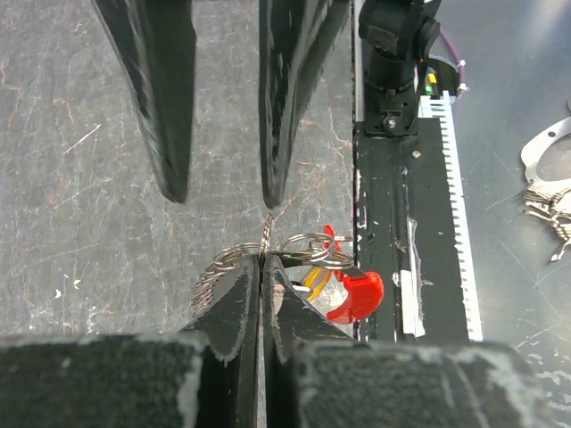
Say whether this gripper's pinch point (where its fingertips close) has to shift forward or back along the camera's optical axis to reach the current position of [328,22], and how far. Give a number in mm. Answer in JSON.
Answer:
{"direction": "back", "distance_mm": 18}

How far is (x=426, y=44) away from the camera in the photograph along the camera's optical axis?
446mm

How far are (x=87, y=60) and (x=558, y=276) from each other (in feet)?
2.388

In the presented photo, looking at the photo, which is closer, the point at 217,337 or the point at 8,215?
the point at 217,337

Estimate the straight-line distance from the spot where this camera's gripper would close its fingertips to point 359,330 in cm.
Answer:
30.2

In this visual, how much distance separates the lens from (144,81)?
99mm

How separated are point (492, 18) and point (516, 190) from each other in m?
0.308

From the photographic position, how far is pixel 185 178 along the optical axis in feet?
0.403

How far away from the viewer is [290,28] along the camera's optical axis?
0.093 metres

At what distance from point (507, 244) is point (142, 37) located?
46.3 centimetres

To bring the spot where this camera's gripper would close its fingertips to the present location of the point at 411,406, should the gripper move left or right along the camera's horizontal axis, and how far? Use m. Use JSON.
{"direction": "right", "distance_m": 0.019}

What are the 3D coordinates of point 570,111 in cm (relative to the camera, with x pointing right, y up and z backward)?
(37.5, 13.5, -52.3)

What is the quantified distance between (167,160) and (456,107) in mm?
521

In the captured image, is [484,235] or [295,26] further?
[484,235]

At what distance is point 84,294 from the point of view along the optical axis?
0.447 m

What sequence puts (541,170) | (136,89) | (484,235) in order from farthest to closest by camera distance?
1. (541,170)
2. (484,235)
3. (136,89)

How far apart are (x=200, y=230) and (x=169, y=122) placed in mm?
378

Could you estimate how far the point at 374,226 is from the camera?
46.8 cm

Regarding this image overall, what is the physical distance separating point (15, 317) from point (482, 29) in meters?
0.758

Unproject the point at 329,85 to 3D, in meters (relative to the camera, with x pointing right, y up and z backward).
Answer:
(0.064, 0.189, -0.569)

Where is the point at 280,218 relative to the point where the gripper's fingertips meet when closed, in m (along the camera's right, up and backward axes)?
(0.003, 0.013, -0.330)

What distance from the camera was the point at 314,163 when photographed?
0.512 m

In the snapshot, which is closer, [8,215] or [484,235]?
[484,235]

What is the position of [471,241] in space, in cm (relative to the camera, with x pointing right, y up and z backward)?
(21.4, -3.1, -45.3)

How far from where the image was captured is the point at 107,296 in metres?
0.445

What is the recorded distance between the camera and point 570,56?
0.565 m

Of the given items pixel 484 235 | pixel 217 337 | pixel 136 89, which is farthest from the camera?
pixel 484 235
